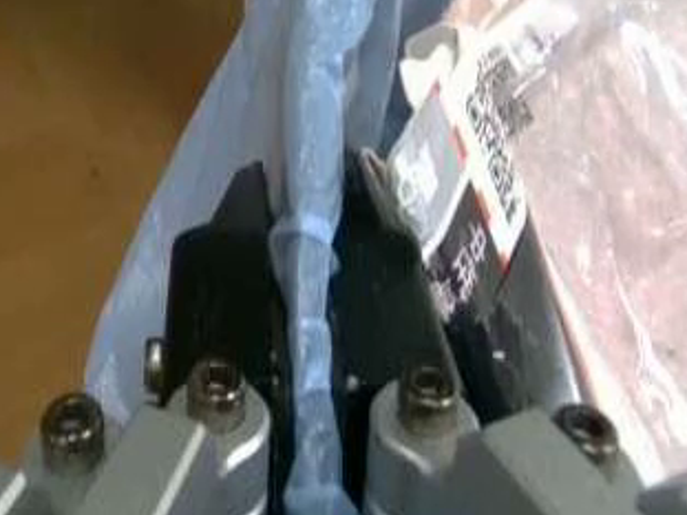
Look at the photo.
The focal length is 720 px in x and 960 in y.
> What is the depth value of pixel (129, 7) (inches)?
I'd say 44.7 in.
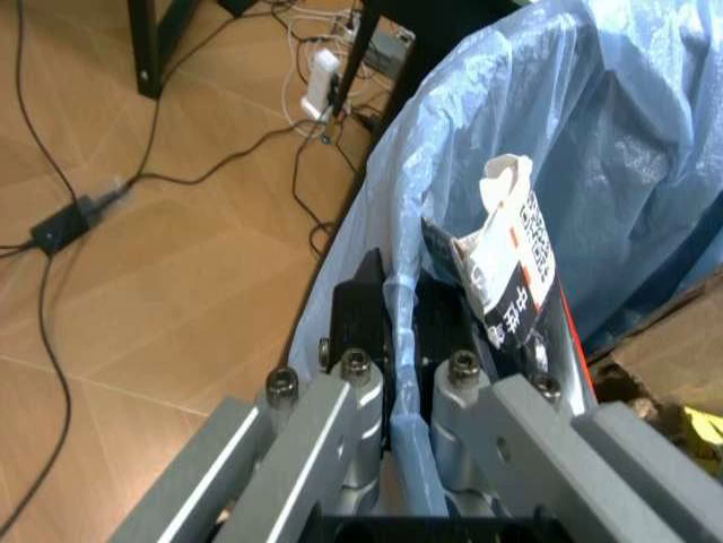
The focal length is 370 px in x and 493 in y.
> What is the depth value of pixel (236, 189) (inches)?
I'd say 41.6 in.
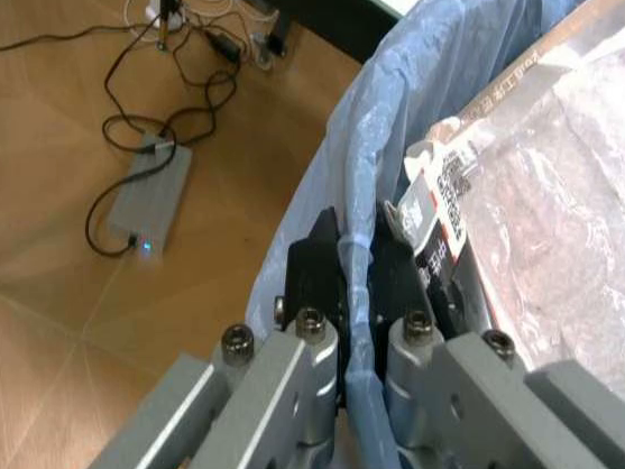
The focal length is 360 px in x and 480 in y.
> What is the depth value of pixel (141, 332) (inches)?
I'd say 33.2 in.
